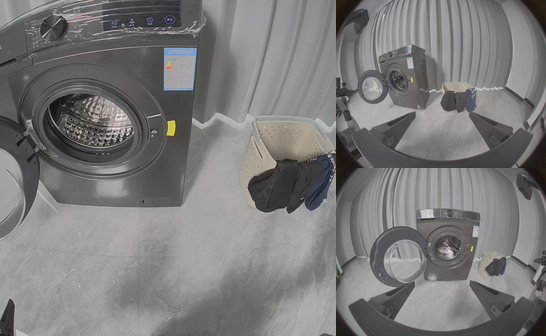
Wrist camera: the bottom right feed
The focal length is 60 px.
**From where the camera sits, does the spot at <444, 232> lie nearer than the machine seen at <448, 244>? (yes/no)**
yes

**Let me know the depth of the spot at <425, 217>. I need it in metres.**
0.442 metres

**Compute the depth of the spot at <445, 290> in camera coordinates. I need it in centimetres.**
62.8 centimetres

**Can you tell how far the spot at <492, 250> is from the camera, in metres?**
1.183 metres

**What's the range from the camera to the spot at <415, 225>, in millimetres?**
982 millimetres

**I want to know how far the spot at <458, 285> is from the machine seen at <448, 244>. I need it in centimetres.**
57.6 centimetres

